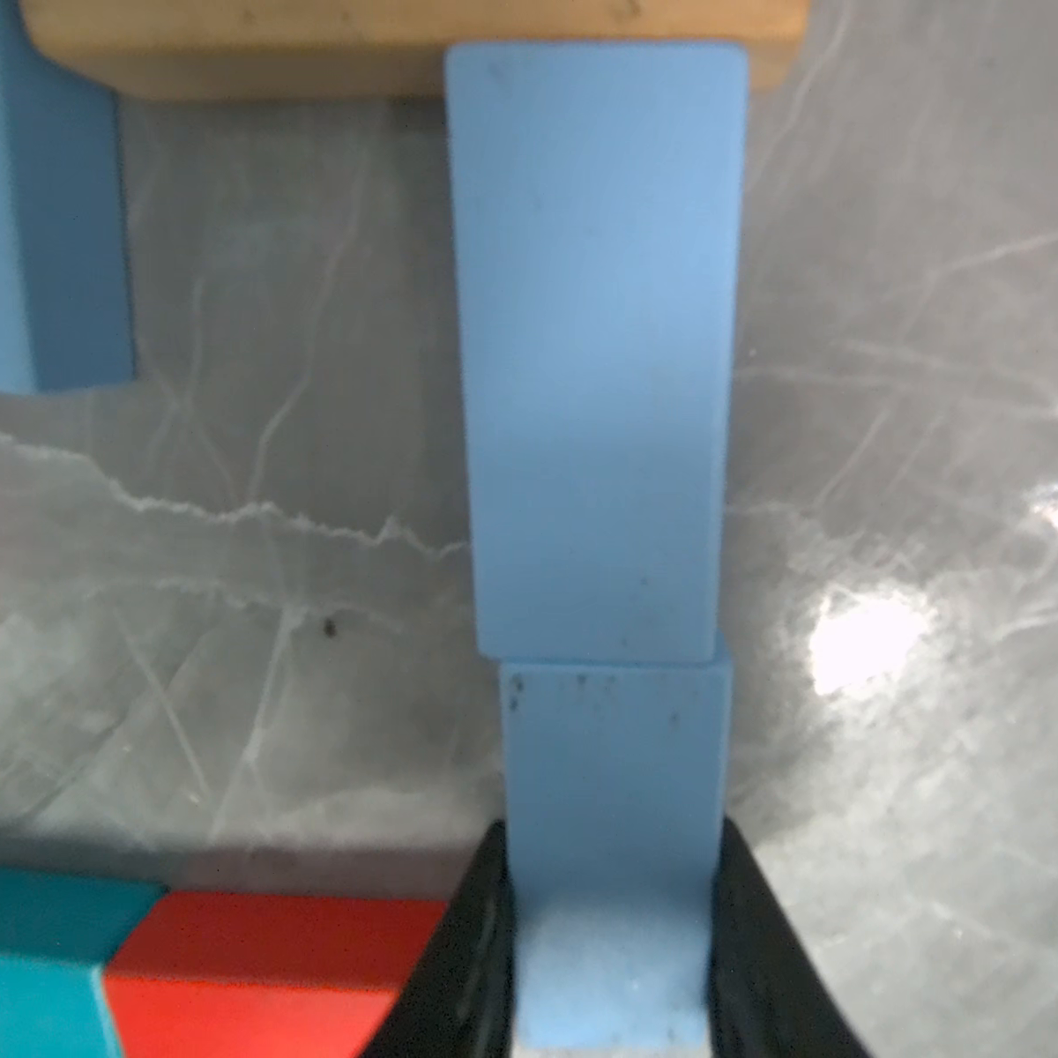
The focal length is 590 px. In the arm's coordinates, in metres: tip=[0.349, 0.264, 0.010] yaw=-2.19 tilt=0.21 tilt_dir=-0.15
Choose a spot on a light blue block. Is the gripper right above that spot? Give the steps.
Light blue block: at (615, 778)
Spot straight below the gripper: (610, 864)
Gap right in the picture ≈ 0.001 m
Gap up in the picture ≈ 0.024 m
Picture right, in the arm's axes = (cos(yaw), sin(yaw)) = (cos(-2.19), sin(-2.19)) = (-0.580, -0.814)
Picture up, in the arm's axes = (-sin(yaw), cos(yaw)) = (0.814, -0.580)
Move = gap right × picture right + gap up × picture up = 0.001 × (-0.580, -0.814) + 0.024 × (0.814, -0.580) = (0.019, -0.015) m
Goal = tip + move = (0.349, 0.264) + (0.019, -0.015) = (0.368, 0.249) m
Length of the move = √(0.019² + (-0.015)²) = 0.024 m
Lined up (within 0.02 m)? 0.024 ≥ 0.02, so no
